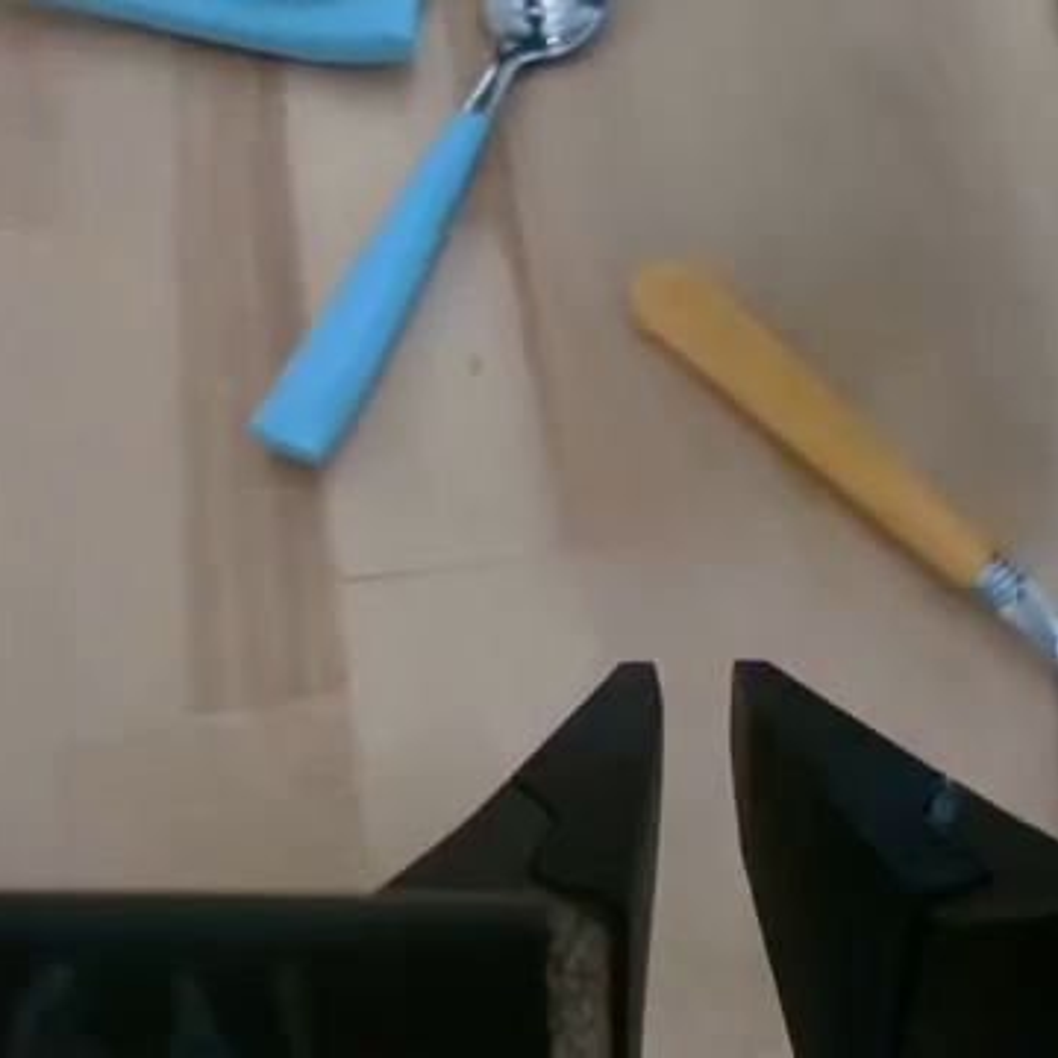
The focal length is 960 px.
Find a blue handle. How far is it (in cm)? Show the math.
Position in the image: (304, 415)
Edges: (350, 264), (410, 301)
Span in the image = sqrt((410 - 350)^2 + (301 - 264)^2) = 70 px
Real span: about 1.4 cm
Depth = focal length * real span / span in the image = 960 * 1.4 / 70 = 19.2 cm
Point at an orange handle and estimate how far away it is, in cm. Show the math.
Position in the image: (689, 310)
Edges: (638, 271), (986, 560)
Span in the image = sqrt((986 - 638)^2 + (560 - 271)^2) = 452 px
Real span: about 9.6 cm
Depth = focal length * real span / span in the image = 960 * 9.6 / 452 = 20.4 cm
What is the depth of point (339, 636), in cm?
17.5
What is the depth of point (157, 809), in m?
0.160
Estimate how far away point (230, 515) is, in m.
0.177
